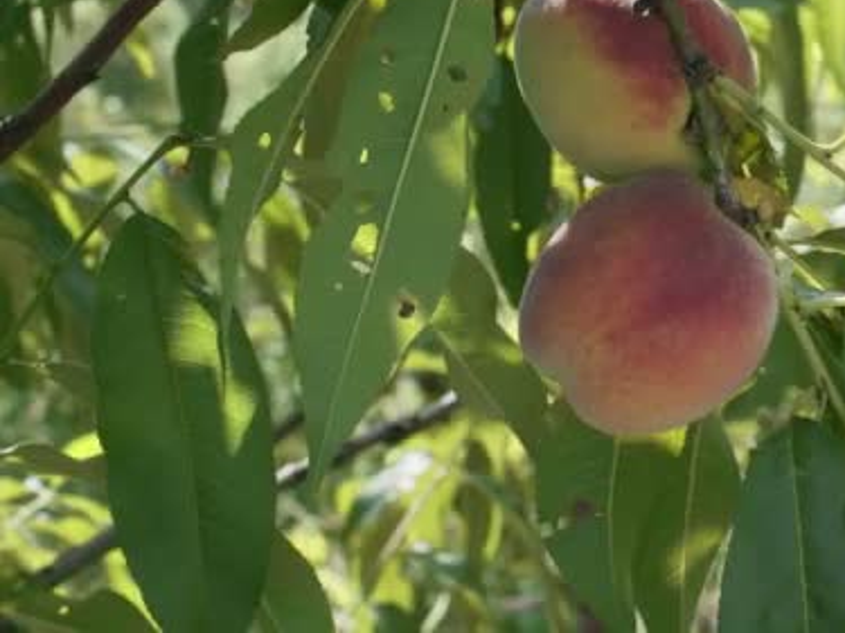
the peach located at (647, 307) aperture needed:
6 centimetres
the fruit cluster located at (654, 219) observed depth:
69 centimetres
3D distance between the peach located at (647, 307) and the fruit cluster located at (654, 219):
2 centimetres
